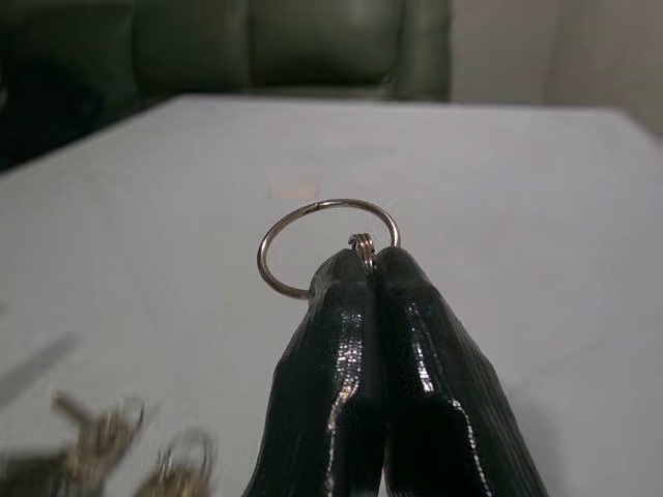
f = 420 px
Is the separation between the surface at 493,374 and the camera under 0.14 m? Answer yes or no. Yes.
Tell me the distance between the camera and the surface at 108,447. 0.188 m.
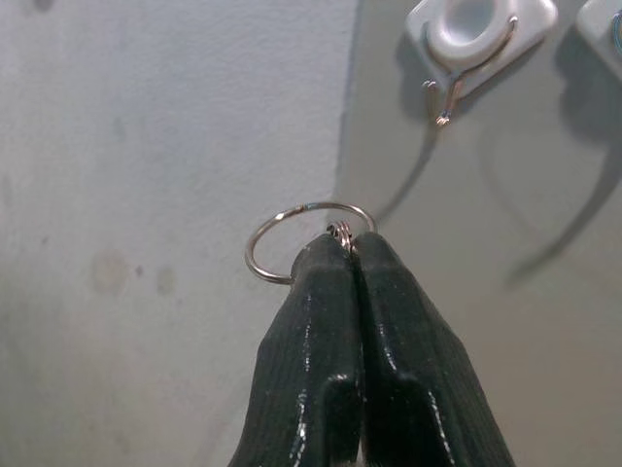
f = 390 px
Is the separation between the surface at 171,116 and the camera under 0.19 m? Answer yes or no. No.
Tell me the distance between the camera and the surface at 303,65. 0.205 m.
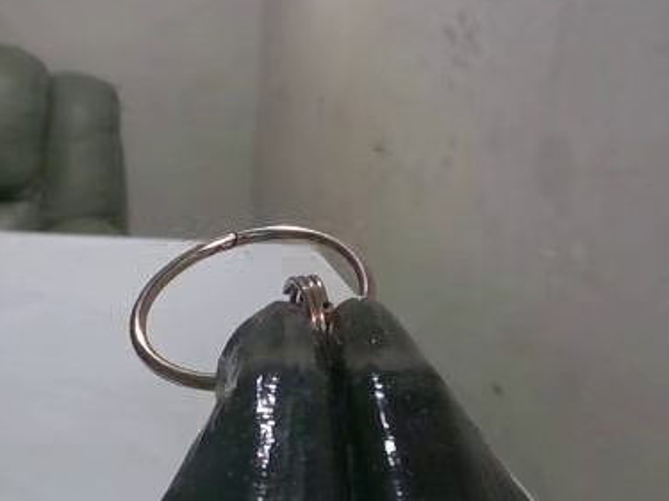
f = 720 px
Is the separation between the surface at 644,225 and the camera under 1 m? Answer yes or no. Yes.
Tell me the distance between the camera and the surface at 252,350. 0.082 m.
